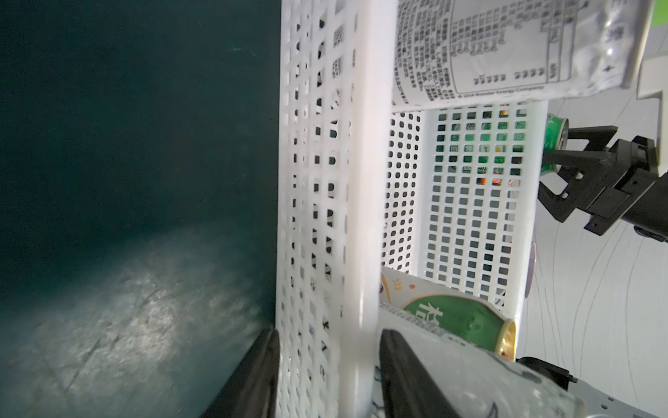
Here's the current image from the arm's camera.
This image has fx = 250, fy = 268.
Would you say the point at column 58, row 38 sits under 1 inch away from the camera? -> No
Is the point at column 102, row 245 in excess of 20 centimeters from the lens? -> No
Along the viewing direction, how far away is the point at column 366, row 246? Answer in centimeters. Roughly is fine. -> Maybe 7 centimeters.
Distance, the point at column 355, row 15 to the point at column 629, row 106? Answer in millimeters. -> Around 755 millimeters, point to point.
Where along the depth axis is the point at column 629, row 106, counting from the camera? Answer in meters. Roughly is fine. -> Depth: 0.51 meters.
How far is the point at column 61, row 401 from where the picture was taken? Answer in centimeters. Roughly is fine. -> The camera is 11 centimeters from the point at column 61, row 401.
